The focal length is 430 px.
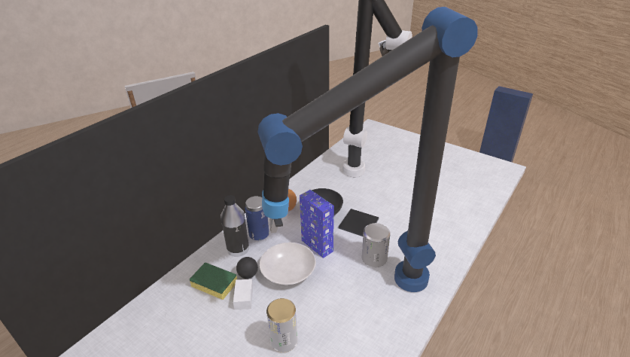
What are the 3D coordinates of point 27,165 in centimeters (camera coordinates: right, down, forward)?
(-68.8, -3.1, 101.9)

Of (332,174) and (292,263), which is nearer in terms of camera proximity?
(292,263)

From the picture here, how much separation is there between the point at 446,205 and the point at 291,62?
822mm

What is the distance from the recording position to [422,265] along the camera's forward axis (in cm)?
109.0

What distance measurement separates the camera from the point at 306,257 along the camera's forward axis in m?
1.23

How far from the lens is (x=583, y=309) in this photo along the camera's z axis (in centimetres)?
219.3

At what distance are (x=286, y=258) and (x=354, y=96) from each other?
0.63 metres

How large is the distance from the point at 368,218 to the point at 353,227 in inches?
2.73

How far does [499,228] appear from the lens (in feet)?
8.86

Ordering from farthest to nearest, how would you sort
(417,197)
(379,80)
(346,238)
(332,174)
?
(332,174) → (346,238) → (417,197) → (379,80)

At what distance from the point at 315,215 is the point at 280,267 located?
18.5 cm

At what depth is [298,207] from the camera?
143.8 centimetres

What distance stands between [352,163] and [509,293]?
1343 mm

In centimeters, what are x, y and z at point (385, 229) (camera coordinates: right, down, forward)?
(19.7, 14.1, 118.2)

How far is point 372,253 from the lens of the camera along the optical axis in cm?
117.8

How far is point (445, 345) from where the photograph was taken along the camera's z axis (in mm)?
2044

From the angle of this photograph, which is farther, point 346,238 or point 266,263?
point 346,238

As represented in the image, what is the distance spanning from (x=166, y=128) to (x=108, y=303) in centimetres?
59.0

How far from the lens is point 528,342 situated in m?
2.05

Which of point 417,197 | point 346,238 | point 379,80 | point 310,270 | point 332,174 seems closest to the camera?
point 379,80

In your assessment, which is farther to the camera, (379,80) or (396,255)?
(396,255)

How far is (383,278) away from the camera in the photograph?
1182mm

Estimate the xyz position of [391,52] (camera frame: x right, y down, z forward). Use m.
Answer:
(0.138, -0.229, 0.773)
